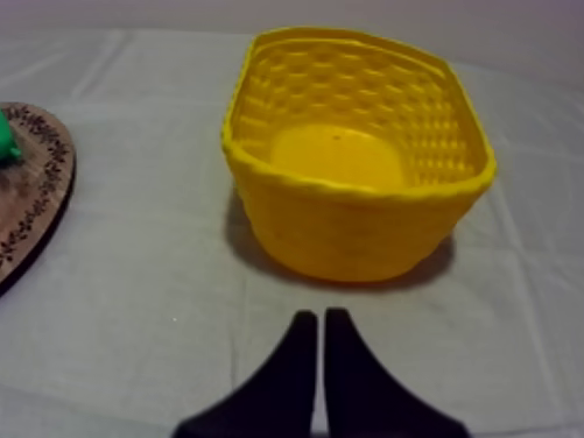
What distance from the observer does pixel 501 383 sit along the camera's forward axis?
0.269 meters

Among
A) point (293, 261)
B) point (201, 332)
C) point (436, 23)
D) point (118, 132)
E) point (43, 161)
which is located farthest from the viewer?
point (436, 23)

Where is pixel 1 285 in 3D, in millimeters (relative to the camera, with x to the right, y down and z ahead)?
(-218, 49, 286)

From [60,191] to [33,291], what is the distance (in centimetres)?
9.2

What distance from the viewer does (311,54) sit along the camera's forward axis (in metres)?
0.391

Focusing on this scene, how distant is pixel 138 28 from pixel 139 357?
489 mm

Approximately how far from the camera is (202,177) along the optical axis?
0.383 metres

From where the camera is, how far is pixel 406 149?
16.16 inches

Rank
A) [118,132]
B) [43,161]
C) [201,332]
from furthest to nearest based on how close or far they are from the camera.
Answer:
[118,132], [43,161], [201,332]

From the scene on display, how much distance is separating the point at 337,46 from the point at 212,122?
14.2cm

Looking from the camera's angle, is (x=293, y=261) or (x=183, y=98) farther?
(x=183, y=98)

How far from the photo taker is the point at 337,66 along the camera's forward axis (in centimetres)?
40.4

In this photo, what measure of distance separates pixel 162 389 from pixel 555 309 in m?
0.297

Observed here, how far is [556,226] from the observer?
0.381 metres

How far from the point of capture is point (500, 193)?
0.405 metres

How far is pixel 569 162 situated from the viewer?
46.1cm

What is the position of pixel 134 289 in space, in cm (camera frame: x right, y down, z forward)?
(-11.0, 4.8, 30.0)

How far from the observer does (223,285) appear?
0.310m

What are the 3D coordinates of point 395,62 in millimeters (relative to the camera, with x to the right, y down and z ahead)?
(93, -145, 392)

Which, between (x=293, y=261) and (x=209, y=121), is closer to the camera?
(x=293, y=261)

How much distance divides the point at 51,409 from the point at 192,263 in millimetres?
144

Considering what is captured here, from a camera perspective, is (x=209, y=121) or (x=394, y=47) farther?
(x=209, y=121)

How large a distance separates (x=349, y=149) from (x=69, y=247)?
0.262 metres
